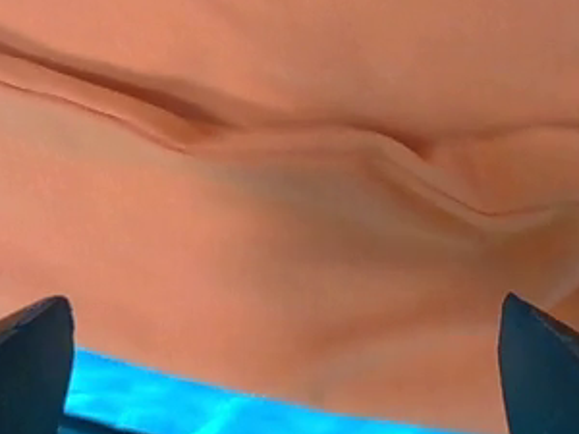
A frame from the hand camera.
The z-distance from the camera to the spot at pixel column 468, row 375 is 18.4 centimetres.
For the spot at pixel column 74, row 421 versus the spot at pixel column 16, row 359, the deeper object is the spot at pixel column 74, row 421.
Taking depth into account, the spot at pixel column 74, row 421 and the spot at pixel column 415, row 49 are 16.7 centimetres apart.
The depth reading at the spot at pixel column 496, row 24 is 14.5 centimetres.
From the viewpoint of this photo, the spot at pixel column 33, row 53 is 18.3 centimetres away.
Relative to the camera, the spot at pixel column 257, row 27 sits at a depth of 16.1 centimetres.
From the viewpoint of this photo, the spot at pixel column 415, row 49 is 15.3 centimetres away.
